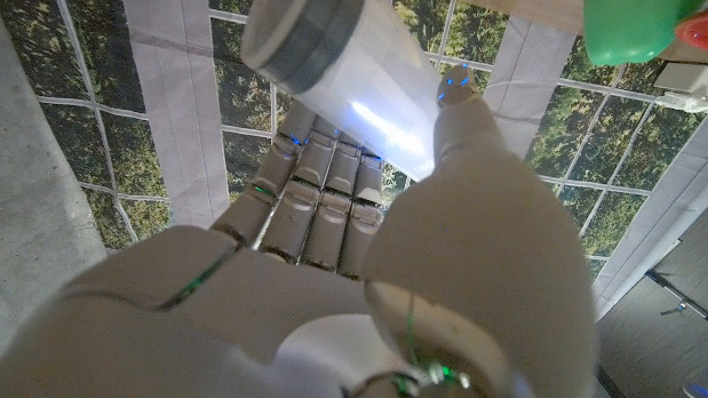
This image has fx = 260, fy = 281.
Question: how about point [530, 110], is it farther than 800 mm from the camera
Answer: Nope

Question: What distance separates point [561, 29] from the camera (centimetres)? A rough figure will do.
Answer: 49 cm

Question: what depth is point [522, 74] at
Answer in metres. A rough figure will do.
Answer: 0.54 m

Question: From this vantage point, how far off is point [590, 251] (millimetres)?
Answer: 732 mm

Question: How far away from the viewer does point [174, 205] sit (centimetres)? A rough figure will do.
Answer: 67 cm

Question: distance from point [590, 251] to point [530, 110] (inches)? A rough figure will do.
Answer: 18 in

